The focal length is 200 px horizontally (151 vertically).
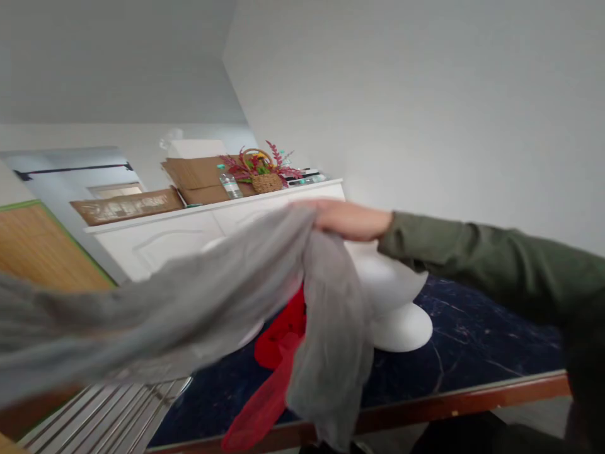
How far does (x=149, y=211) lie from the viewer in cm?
89.1

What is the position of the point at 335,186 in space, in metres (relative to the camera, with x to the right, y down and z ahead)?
(0.221, -0.345, 1.276)

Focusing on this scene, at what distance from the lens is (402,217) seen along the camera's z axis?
183mm

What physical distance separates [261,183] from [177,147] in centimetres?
42.6

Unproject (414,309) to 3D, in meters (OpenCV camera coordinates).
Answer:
(0.249, 0.243, 0.407)

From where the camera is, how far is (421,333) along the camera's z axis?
1.157 feet

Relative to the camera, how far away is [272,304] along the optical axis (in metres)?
0.158

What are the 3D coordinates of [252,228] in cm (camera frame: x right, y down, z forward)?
(-4.3, 0.2, 18.4)

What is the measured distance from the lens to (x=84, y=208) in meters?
0.838

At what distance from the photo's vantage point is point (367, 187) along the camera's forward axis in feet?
4.352

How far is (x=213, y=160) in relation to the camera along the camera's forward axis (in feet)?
3.390

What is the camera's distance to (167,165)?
0.991 metres

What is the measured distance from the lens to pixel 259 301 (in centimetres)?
15.0

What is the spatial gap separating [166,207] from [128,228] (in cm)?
16.7
